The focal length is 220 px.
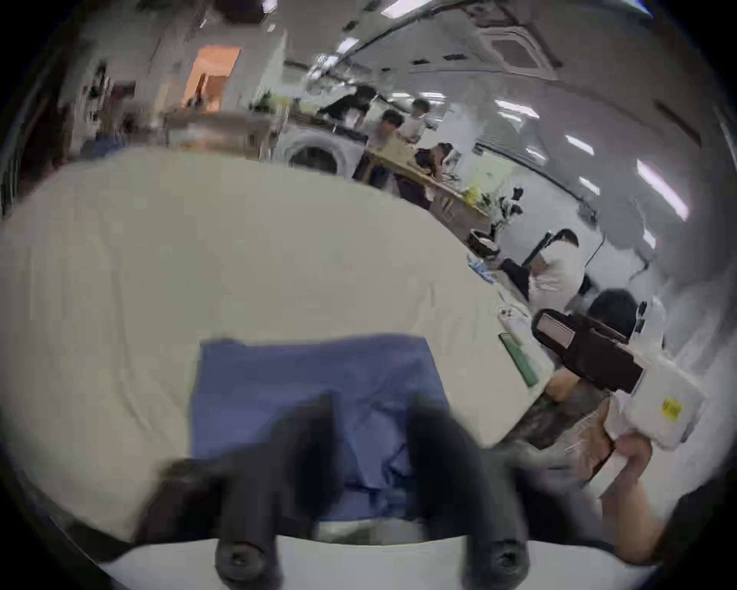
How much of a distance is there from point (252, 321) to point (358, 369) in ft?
0.453

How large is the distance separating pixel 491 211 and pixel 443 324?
4.244 m

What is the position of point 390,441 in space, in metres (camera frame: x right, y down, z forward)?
(0.023, 0.153, 0.198)

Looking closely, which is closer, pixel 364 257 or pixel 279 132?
pixel 364 257

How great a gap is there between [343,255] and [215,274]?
24.6cm

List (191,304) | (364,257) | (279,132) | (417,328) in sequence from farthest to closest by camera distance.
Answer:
(279,132), (364,257), (417,328), (191,304)

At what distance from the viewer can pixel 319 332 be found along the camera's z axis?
26.9cm

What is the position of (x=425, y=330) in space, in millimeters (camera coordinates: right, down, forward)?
(101, 61, 375)

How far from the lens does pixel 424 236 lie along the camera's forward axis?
0.804m

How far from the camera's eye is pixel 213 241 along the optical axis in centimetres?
28.8

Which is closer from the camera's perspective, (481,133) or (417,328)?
(417,328)

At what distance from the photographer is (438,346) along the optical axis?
0.358 m

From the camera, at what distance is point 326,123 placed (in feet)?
3.563

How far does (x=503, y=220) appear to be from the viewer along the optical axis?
341.5 centimetres

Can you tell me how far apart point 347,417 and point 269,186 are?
61.6cm

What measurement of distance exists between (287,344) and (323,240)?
267 millimetres

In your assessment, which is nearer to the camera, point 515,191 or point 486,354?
point 486,354

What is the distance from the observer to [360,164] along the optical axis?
147.1cm

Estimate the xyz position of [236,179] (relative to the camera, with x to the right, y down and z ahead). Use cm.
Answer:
(-37.9, -33.2, 49.3)

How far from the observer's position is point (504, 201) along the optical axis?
10.774 feet

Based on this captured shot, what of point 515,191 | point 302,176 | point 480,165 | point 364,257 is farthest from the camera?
point 480,165

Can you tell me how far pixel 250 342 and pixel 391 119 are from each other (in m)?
2.423

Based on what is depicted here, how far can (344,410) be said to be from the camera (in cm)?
20.5
